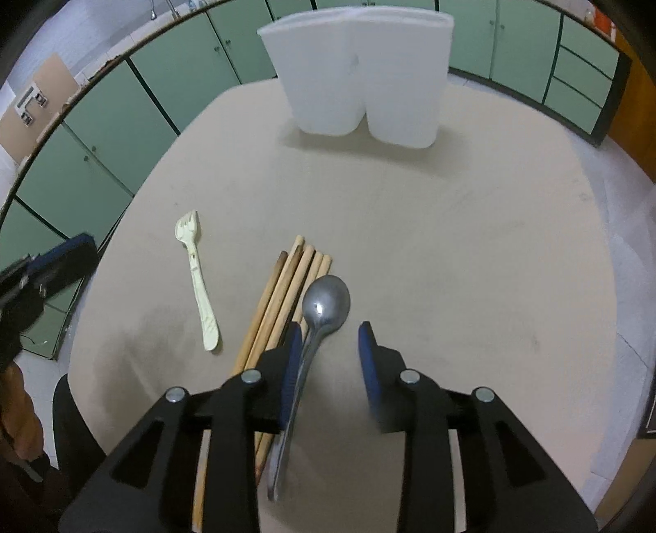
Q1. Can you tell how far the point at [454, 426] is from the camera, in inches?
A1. approximately 2.5in

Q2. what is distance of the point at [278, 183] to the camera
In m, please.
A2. approximately 0.186m

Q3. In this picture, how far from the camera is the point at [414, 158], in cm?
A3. approximately 17.3cm

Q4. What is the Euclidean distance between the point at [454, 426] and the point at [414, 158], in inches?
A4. approximately 7.0in

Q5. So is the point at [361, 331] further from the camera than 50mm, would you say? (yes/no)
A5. yes

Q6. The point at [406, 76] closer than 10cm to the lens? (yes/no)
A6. no

